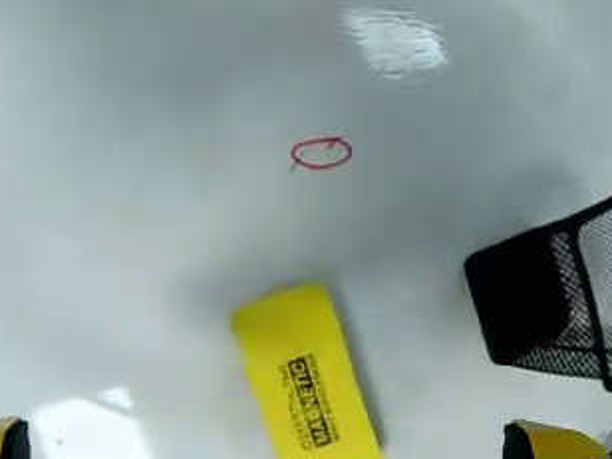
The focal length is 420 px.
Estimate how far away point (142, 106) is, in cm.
23.4
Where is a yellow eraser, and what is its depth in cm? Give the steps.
Position in the image: (289, 332)
Endpoints: (262, 410), (355, 379)
Span in pixels = sqrt((355 - 262)**2 + (410 - 379)**2) = 98 px
Actual span ~ 4.7 cm
Depth = focal length * actual span / span in pixels = 420 * 4.7 / 98 = 20.1 cm
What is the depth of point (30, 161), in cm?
22.3
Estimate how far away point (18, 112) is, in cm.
22.8
